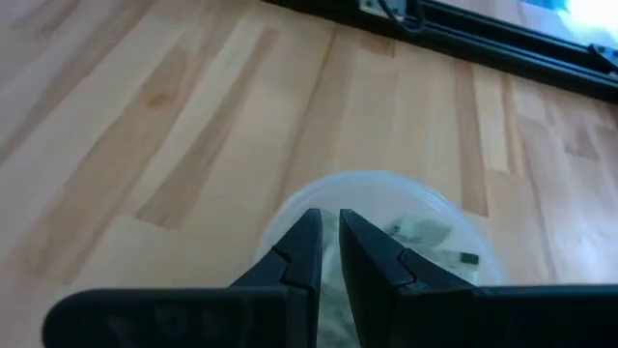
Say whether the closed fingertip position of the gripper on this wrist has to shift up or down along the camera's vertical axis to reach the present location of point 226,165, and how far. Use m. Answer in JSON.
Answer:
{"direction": "up", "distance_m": 0.024}

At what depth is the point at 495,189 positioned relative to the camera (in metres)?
0.266

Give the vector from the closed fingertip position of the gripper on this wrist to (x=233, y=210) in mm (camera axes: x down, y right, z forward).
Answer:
(7, -62, 110)

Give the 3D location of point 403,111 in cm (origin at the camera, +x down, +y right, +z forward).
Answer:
(-5.8, 9.1, 29.8)

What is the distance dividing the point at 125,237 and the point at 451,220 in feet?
0.620

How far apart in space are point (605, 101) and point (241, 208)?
1.410 ft

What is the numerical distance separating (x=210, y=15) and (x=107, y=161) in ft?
0.635

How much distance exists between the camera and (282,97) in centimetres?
28.3

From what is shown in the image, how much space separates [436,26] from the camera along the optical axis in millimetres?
352

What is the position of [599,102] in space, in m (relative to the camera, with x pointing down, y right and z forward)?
(-0.080, 0.336, 0.358)

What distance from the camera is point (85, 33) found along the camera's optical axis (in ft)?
0.939

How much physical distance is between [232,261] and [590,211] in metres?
0.303

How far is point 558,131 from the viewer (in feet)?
1.048

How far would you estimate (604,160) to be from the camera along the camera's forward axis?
30.7 cm

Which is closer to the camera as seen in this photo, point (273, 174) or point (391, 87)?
point (273, 174)

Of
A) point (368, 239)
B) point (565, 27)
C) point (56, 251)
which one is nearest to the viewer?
point (368, 239)

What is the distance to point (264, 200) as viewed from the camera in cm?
22.7

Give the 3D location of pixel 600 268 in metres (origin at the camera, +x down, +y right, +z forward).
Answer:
(0.074, 0.228, 0.242)

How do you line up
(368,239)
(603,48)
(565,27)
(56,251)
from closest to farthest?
(368,239), (56,251), (603,48), (565,27)

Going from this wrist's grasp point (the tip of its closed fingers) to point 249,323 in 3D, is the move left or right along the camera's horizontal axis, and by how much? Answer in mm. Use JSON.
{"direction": "left", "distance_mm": 17}

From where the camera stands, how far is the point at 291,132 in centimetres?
26.3

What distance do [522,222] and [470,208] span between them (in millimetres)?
45

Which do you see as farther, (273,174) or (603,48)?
(603,48)

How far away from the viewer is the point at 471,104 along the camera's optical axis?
1.048 feet

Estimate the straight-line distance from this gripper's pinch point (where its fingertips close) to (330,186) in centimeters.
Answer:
4.1

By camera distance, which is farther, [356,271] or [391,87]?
[391,87]

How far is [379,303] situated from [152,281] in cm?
16.7
